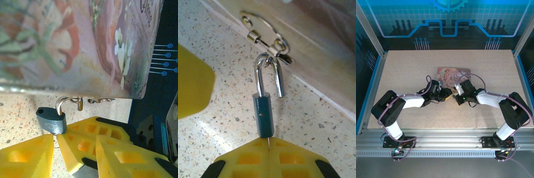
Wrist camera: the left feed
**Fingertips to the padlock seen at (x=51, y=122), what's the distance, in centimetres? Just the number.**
3.4

